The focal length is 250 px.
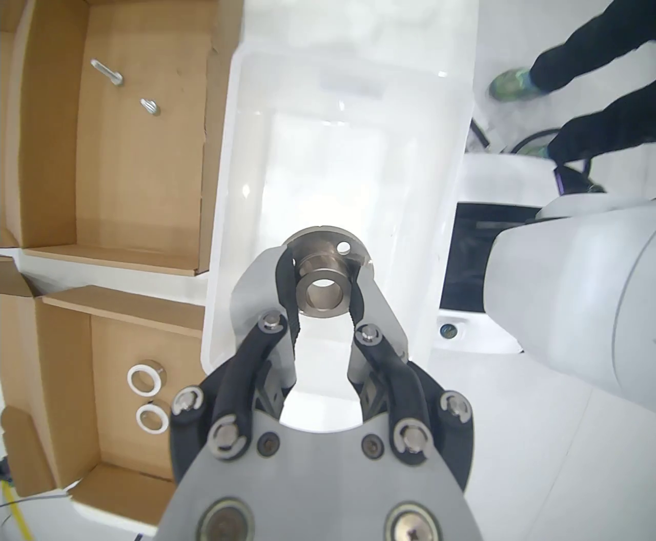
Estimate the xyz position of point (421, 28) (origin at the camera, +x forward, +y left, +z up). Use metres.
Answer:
(0.261, -0.116, 0.282)

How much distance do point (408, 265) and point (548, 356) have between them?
195 millimetres

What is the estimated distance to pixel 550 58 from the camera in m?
0.730

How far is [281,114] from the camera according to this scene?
28.1 cm

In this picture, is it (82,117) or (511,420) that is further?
(511,420)

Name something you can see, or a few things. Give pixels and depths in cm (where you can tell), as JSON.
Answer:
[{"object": "clear plastic bin", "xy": [226, 152]}, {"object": "metal flanged bushing", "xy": [324, 288], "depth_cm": 13.1}]

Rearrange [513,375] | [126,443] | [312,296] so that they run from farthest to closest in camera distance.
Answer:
[513,375] > [126,443] > [312,296]

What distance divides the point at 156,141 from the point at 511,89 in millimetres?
1235

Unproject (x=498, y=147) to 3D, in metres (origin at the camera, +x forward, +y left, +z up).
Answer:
(0.962, -0.732, 0.517)

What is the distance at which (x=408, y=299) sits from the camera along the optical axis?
0.301 m

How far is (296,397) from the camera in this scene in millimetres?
346

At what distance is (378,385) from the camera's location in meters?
0.079

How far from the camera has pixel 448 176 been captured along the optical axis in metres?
0.224

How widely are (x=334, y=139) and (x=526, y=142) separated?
1.103 meters

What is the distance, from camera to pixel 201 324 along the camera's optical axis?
0.271 metres

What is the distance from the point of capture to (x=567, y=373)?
0.848ft

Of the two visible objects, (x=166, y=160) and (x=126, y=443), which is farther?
(x=126, y=443)

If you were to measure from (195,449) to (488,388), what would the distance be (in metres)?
1.495
